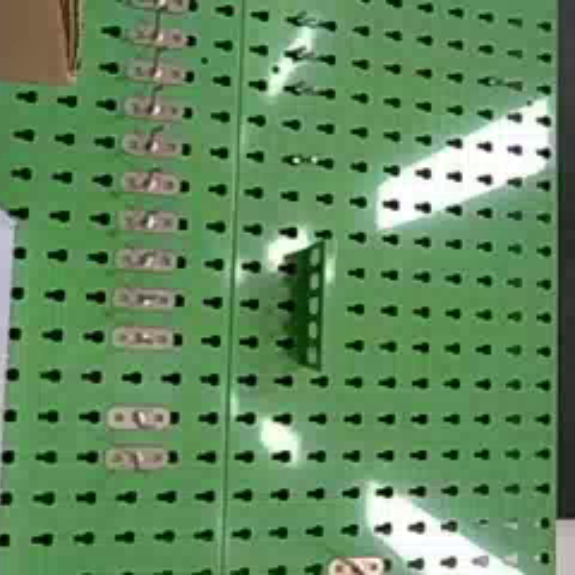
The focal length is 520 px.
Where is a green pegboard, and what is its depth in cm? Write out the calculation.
Pixel: (365, 130)
Edge pixels: (17, 287), (554, 287)
Size in pixels = 554 − 17 = 537 px
Physical size ≈ 85.1 cm
Depth = focal length × physical size / size in pixels = 520 × 85.1 / 537 = 82.4 cm
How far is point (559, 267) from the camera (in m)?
0.948
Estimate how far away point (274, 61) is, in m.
0.797
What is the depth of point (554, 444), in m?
0.835
